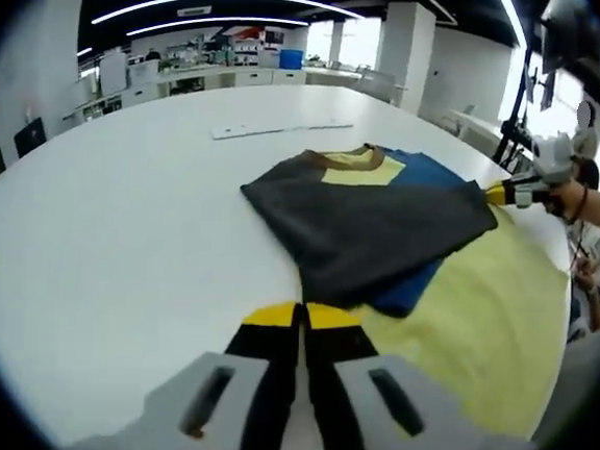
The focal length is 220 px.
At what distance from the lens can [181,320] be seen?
121mm

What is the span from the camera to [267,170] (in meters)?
0.27

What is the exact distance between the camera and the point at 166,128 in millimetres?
373

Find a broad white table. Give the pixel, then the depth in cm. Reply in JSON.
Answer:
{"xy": [115, 217], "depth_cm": 17.8}

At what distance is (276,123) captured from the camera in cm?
40.5

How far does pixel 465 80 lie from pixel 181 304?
5.49m

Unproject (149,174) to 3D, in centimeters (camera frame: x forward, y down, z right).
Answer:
(24.1, -6.5, -20.4)

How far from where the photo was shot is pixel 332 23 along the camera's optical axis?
168.62 inches

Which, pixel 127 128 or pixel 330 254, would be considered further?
pixel 127 128

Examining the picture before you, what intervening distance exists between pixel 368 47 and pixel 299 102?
562.6cm

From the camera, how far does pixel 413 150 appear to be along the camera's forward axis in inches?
15.02

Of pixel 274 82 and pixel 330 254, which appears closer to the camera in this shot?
pixel 330 254

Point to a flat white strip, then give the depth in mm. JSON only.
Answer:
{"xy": [281, 128], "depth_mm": 381}

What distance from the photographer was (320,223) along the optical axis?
190 millimetres

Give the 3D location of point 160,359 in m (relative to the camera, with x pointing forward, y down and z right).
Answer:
(0.097, 0.086, -0.085)

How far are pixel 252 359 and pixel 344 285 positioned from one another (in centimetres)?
8.8

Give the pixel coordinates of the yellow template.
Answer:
(490,332)

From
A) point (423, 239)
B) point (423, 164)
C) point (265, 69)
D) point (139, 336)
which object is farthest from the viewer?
point (265, 69)

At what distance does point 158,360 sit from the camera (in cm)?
9.6

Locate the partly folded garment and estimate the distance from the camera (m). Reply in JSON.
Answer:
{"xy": [374, 227], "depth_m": 0.194}

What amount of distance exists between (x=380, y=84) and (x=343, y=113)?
7.953 ft
